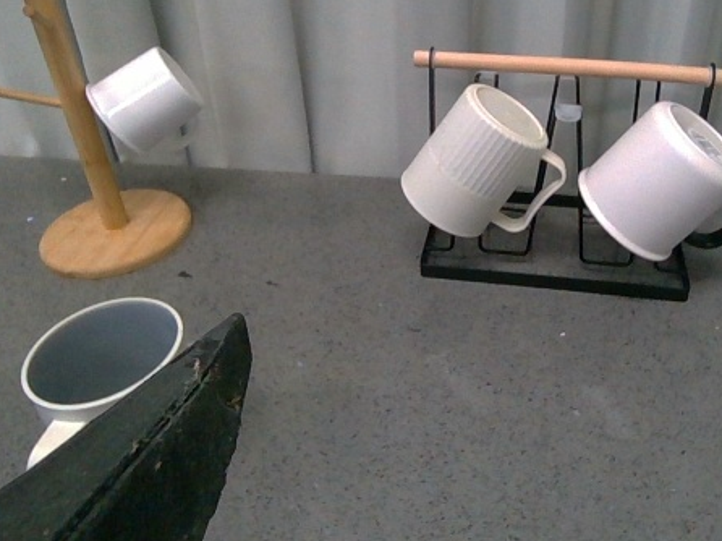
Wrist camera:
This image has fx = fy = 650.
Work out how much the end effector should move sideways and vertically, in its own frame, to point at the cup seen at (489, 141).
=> You'd move 2.0 centimeters right and 13.6 centimeters down.
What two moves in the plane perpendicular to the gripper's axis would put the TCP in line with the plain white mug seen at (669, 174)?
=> You'd move 14.4 centimeters right and 14.7 centimeters down.
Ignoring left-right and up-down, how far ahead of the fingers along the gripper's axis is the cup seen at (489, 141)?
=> 34.3 centimeters or so.
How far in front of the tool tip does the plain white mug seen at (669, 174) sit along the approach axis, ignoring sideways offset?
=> 31.6 centimeters more.
